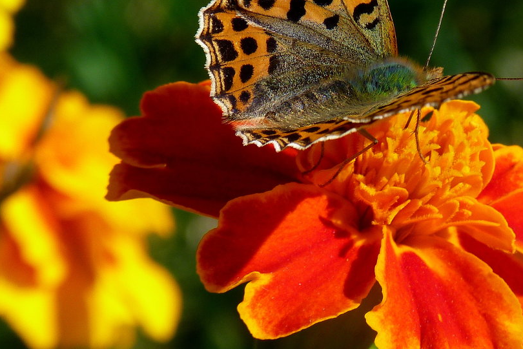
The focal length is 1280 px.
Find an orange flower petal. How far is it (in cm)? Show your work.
Pixel: (189, 154)
Endpoints: (110, 137), (296, 174)
Size in pixels = √((296 - 110)² + (174 - 137)²) = 190 px
Actual size ≈ 1.8 cm
Distance from the camera = focal length × actual size / size in pixels = 1280 × 1.8 / 190 = 12.1 cm
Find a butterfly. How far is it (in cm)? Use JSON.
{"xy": [307, 22], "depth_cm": 13.2}
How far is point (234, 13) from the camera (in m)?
0.126
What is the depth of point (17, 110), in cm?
15.0
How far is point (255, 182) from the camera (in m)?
0.120
